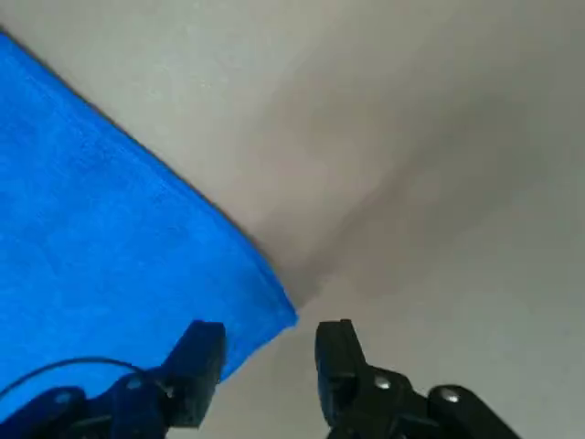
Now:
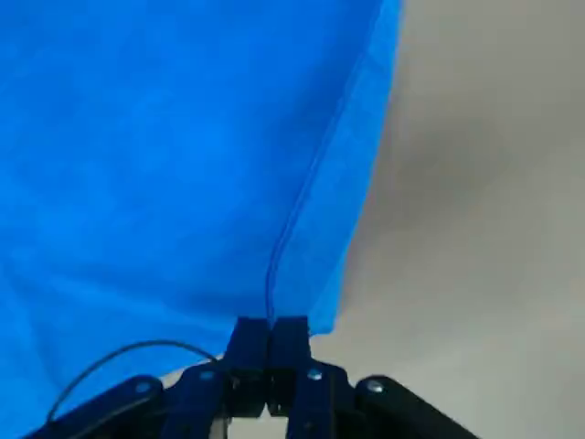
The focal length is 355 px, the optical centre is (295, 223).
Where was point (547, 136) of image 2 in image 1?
[263, 157]
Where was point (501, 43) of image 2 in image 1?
[126, 61]
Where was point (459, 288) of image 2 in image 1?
[273, 375]
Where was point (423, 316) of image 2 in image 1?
[251, 419]
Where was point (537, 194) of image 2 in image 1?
[299, 233]
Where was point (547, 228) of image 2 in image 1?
[342, 272]
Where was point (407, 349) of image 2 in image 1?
out of view
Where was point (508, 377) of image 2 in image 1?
out of view
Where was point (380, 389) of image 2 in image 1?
on the gripper
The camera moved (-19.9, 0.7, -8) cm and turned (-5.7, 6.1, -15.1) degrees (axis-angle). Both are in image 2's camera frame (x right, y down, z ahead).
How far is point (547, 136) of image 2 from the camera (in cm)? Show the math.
In image 1: (263, 157)
Lens distortion: small
Corrected for the turn = (263, 157) rotated by (5.7, -6.1, 15.1) degrees = (247, 107)
Shift in x = 247 - 547 = -300 px
Pixels from centre = 247 - 295 = -48 px
Depth = (focal length · move right - pixels from centre · move ahead) / shift = (355 · (-19.9) - (-48) · (-8)) / (-300) = (-7064.5 - 384) / (-300) = -7448.5 / (-300) = 24.8 cm
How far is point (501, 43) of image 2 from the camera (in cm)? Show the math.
In image 1: (126, 61)
Lens distortion: small
Corrected for the turn = (126, 61) rotated by (5.7, -6.1, 15.1) degrees = (125, -43)
Shift in x = 125 - 501 = -376 px
Pixels from centre = 125 - 295 = -170 px
Depth = (focal length · move right - pixels from centre · move ahead) / shift = (355 · (-19.9) - (-170) · (-8)) / (-376) = (-7064.5 - 1360) / (-376) = -8424.5 / (-376) = 22.4 cm
